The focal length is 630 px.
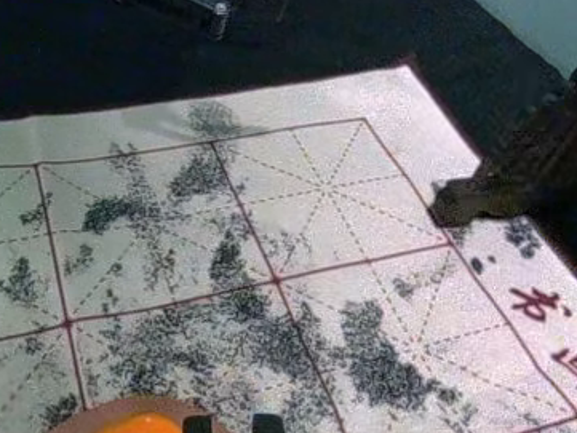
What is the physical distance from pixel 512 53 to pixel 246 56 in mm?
190

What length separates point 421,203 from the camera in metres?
0.35

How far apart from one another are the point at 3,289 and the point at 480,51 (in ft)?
1.17

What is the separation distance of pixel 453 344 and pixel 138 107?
0.21m

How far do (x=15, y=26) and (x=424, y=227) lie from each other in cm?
28.4

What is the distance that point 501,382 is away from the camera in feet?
0.94

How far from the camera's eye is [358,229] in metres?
0.33

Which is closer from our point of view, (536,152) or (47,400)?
(47,400)

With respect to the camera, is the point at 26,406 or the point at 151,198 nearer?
the point at 26,406

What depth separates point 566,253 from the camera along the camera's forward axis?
1.130ft

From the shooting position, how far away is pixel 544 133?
1.025 feet

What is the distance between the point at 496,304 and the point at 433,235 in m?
0.05

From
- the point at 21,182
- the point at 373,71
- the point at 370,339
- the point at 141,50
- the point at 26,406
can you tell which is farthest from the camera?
the point at 373,71

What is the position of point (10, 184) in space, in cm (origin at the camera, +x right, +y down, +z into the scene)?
(-14.2, -1.7, 30.6)

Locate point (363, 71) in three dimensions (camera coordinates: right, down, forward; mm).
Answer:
(48, -95, 425)

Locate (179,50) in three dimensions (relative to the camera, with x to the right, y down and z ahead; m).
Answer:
(-0.071, -0.109, 0.408)

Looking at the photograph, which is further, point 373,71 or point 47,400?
point 373,71

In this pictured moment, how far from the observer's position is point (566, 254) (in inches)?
13.52

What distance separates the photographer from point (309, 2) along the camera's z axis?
0.47m

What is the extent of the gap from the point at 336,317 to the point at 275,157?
106mm

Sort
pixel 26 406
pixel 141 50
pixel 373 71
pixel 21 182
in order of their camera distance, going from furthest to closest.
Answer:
pixel 373 71, pixel 141 50, pixel 21 182, pixel 26 406

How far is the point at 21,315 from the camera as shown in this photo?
261 mm

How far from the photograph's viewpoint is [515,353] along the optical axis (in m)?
0.30
